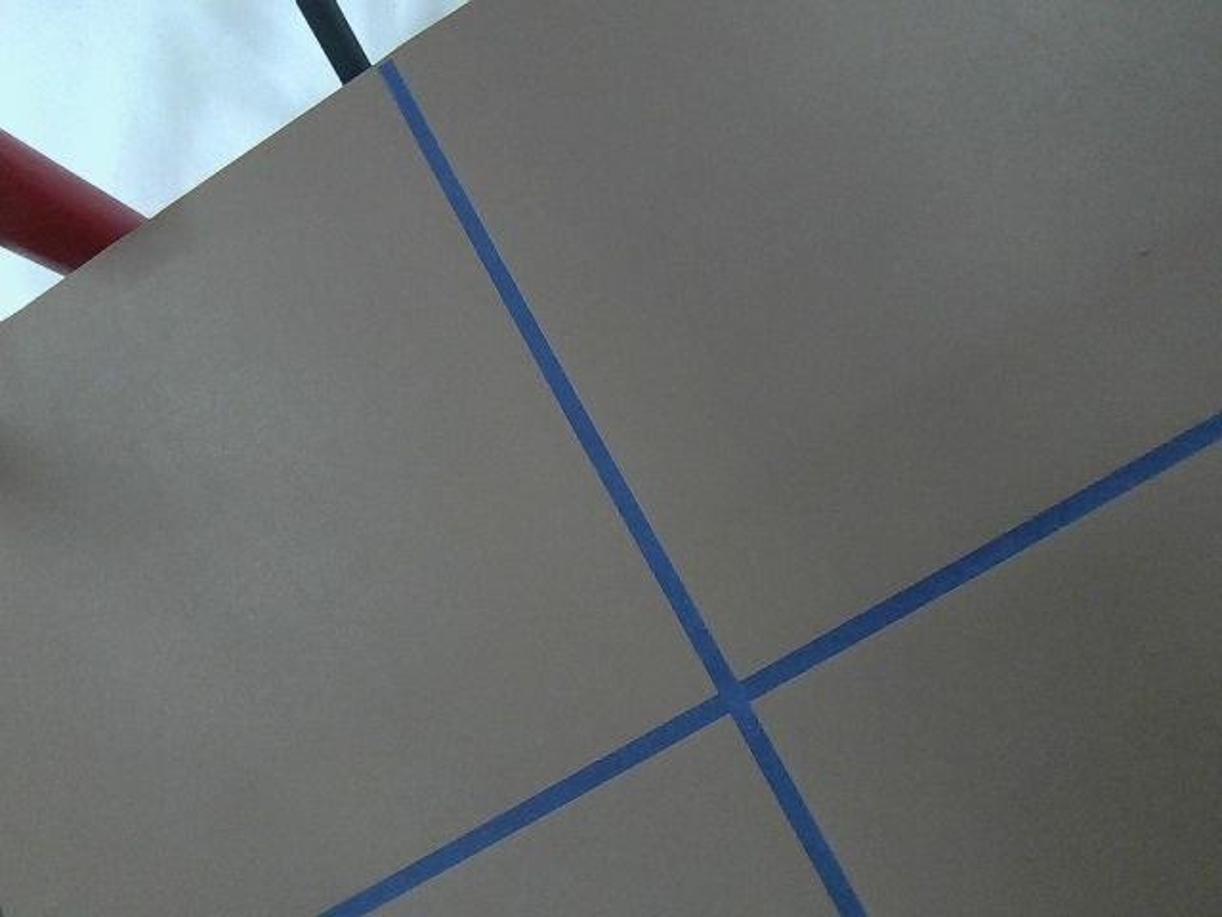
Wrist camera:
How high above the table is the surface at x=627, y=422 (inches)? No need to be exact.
0
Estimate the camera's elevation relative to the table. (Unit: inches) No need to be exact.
16
